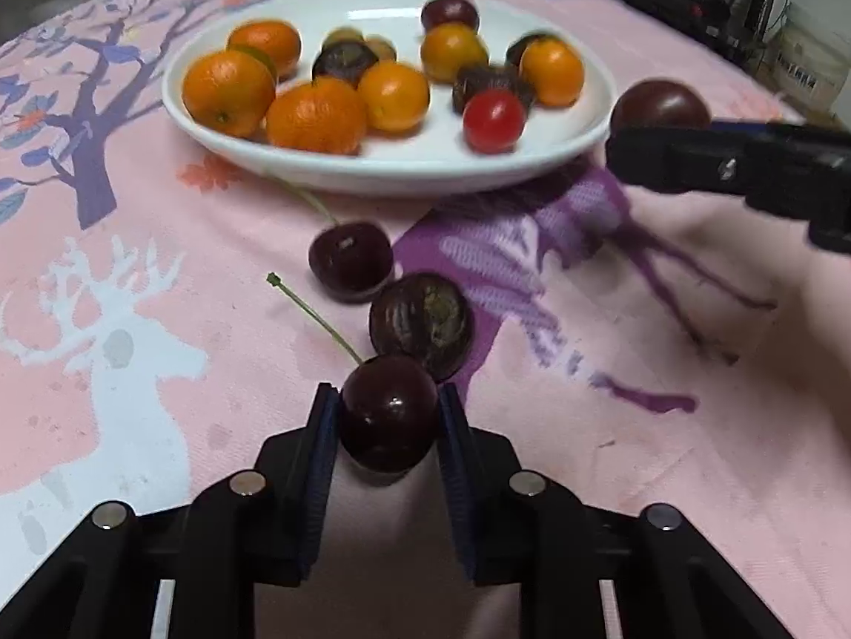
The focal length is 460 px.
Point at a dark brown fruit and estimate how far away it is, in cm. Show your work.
Position in the image: (422, 323)
Opposite edges: (375, 298), (472, 344)
Span in the image = √((472 − 375)² + (344 − 298)²) = 107 px
Actual span ≈ 3.4 cm
Distance = focal length × actual span ÷ span in the image = 460 × 3.4 ÷ 107 = 14.6 cm
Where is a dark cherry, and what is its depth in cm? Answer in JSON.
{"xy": [390, 423], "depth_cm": 10.2}
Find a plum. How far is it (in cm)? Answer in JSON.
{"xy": [659, 106], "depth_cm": 11.4}
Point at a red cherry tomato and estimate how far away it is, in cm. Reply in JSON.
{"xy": [494, 119], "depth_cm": 19.1}
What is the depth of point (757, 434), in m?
0.12
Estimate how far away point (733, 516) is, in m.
0.11
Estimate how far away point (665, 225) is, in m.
0.20
